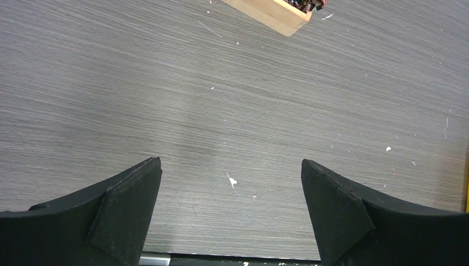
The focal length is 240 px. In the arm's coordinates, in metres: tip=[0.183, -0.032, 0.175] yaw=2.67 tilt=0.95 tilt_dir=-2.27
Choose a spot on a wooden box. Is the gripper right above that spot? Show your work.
Wooden box: pixel (272, 12)
Going straight down, the gripper lands at: (193, 153)
Gap right in the picture ≈ 0.095 m
Gap up in the picture ≈ 0.183 m
Picture right, in the arm's axes = (cos(yaw), sin(yaw)) = (cos(2.67), sin(2.67)) = (-0.891, 0.454)
Picture up, in the arm's axes = (-sin(yaw), cos(yaw)) = (-0.454, -0.891)
Move = gap right · picture right + gap up · picture up = 0.095 · (-0.891, 0.454) + 0.183 · (-0.454, -0.891) = (-0.168, -0.120) m
Goal = tip + move = (0.183, -0.032) + (-0.168, -0.120) = (0.015, -0.152) m
Distance to move = √((-0.168)² + (-0.120)²) = 0.206 m
Lined up (within 0.02 m)? 0.206 ≥ 0.02, so no
